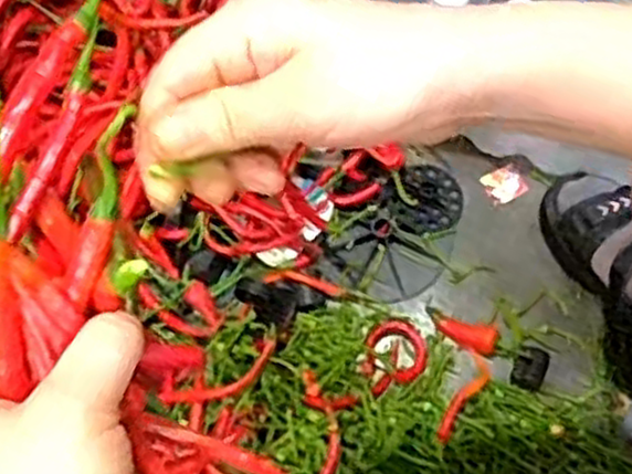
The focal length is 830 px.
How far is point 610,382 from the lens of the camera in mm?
753

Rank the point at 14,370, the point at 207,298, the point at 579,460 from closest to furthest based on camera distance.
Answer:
the point at 14,370 → the point at 579,460 → the point at 207,298

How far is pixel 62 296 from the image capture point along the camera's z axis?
30.0cm

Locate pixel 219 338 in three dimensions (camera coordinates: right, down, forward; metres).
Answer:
(-0.087, 0.092, 0.791)

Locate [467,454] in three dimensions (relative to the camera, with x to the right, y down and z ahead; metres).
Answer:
(0.134, 0.189, 0.734)

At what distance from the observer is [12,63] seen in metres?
0.815

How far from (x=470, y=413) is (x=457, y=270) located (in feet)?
0.461

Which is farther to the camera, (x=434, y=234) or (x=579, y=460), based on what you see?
(x=434, y=234)

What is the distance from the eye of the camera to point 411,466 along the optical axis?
28.82 inches

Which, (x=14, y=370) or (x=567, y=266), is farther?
(x=567, y=266)

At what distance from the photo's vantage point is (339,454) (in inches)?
28.87

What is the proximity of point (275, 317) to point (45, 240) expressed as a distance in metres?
0.446

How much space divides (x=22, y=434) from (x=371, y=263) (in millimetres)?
572

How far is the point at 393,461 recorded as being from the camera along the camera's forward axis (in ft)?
2.409

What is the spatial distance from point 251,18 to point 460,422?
55.6cm

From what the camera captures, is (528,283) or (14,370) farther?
(528,283)

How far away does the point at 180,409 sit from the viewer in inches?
29.77

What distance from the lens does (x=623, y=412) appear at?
74.4cm

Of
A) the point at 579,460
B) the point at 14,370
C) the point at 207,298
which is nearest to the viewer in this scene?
the point at 14,370

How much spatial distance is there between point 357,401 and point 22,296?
50.6 cm

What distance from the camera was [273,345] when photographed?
2.478 ft

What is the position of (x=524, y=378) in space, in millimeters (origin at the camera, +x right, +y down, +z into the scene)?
(190, 128, 754)

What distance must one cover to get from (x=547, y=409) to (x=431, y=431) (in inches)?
4.23
